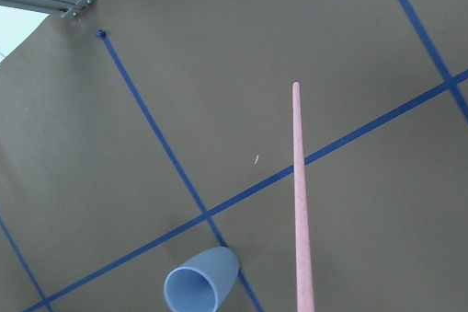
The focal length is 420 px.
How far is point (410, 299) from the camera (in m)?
0.580
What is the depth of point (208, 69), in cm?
61.7
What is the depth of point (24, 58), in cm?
72.0
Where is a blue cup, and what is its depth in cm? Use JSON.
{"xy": [198, 285], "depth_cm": 63.6}
